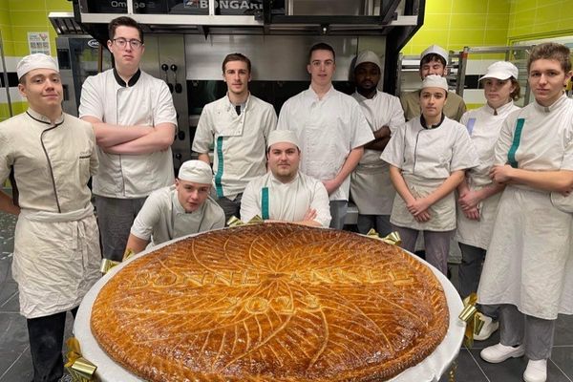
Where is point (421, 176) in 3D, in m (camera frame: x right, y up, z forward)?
(0.75, 0.08, 2.32)

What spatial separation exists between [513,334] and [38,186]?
7.89 feet

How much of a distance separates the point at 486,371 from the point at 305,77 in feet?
7.51

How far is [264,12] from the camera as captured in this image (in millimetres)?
2447

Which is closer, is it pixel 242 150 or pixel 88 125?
pixel 88 125

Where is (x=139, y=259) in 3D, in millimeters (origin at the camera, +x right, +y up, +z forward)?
(-523, -244, 1495)

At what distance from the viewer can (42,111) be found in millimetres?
1677

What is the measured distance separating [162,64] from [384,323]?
268cm

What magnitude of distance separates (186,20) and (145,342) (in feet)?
7.39

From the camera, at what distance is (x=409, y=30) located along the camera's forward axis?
9.05ft

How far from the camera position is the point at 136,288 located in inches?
49.8

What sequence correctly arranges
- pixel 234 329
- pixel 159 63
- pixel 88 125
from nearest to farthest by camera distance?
pixel 234 329 < pixel 88 125 < pixel 159 63

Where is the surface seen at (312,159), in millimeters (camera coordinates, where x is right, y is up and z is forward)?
(152, 180, 2424)

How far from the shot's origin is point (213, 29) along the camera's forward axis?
3.08 m

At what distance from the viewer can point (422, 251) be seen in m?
3.39

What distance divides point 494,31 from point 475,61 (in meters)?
0.40

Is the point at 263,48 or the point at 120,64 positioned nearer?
the point at 120,64

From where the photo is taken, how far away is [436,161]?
228 centimetres

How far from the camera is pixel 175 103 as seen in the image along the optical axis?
3.21 m

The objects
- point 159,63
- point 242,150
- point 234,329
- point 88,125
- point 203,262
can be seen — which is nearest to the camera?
point 234,329

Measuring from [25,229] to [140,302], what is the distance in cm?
85

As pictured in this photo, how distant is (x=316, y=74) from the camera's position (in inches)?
93.7

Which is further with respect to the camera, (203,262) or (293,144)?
(293,144)
